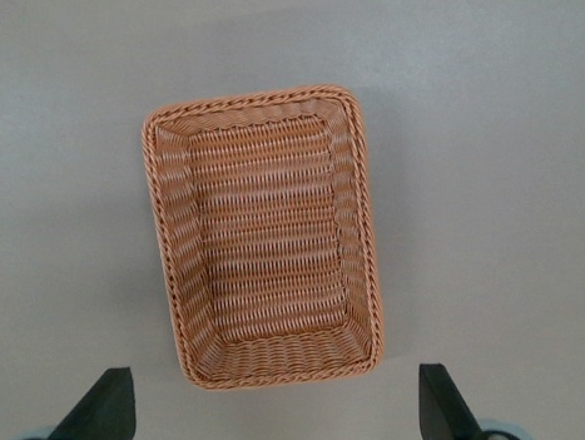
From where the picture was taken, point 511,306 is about 615 mm away.
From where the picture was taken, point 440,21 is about 548 mm away.
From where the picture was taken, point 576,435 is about 647 mm away.
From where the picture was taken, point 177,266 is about 575 mm away.
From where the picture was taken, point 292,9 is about 556 mm away.
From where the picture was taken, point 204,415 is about 673 mm away.
